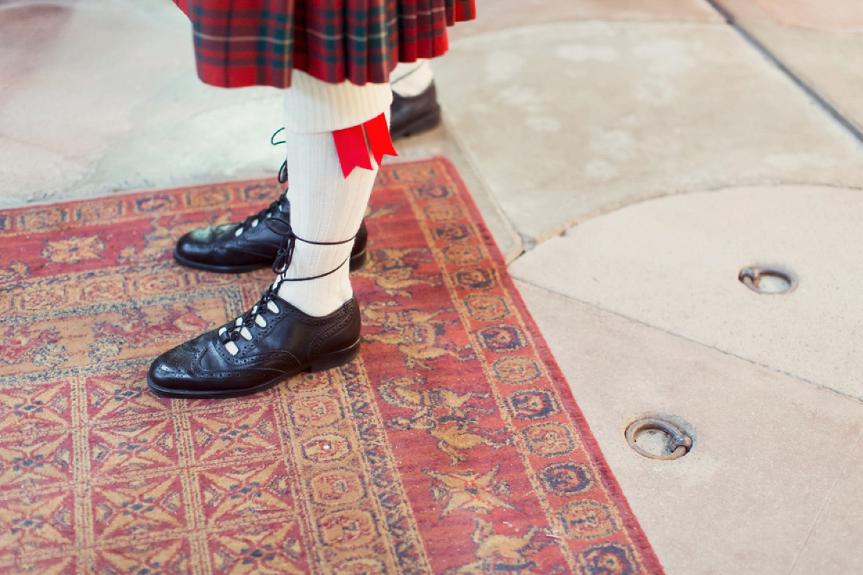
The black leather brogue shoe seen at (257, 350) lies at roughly 5.3 feet from the camera.
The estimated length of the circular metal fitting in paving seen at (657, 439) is 0.3 feet.
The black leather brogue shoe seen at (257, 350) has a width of 0.3 feet.
